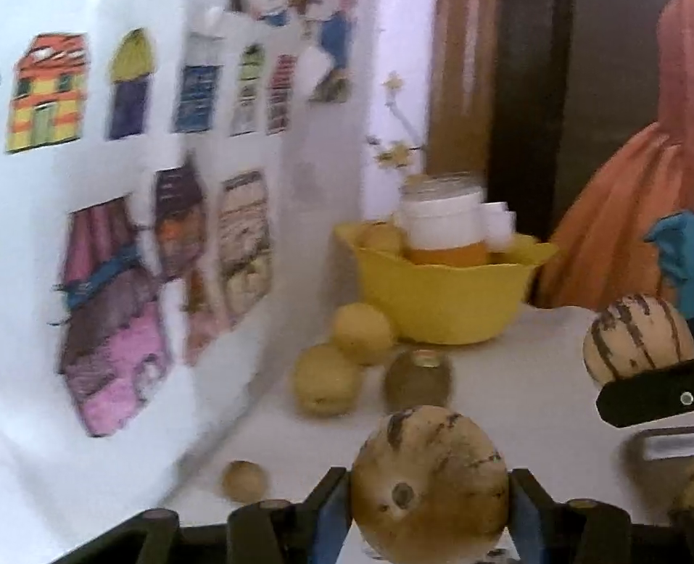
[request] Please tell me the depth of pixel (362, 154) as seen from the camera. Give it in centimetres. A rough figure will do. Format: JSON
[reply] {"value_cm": 61}
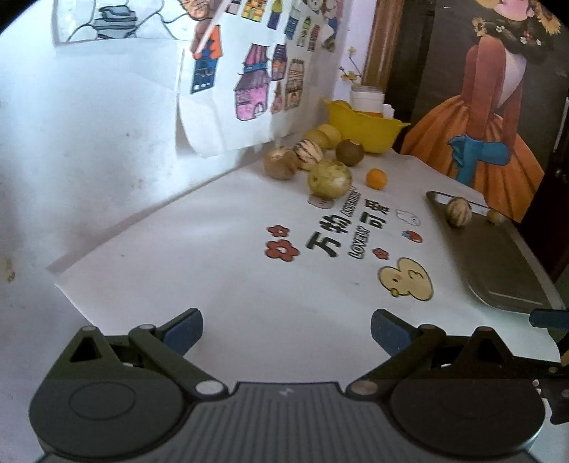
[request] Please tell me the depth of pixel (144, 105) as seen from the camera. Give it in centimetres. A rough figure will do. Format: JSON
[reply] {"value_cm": 19}
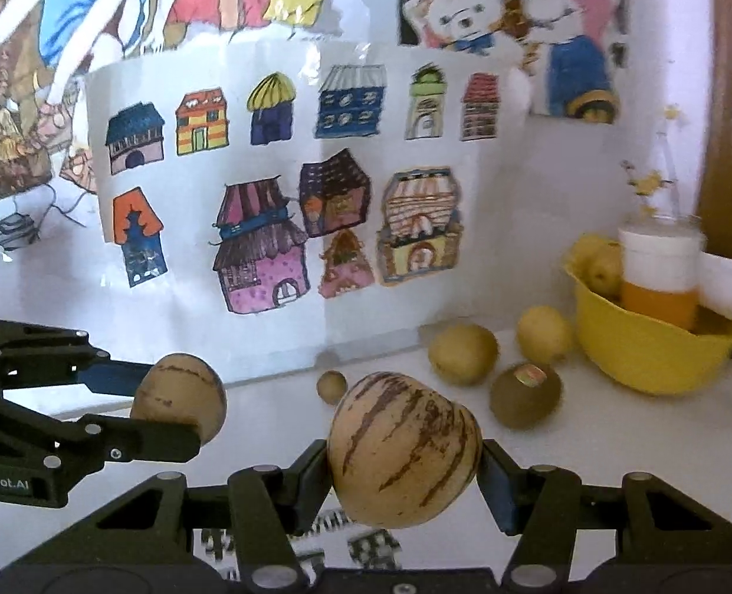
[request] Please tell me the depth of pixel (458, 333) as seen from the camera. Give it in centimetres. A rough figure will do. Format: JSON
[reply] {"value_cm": 38}
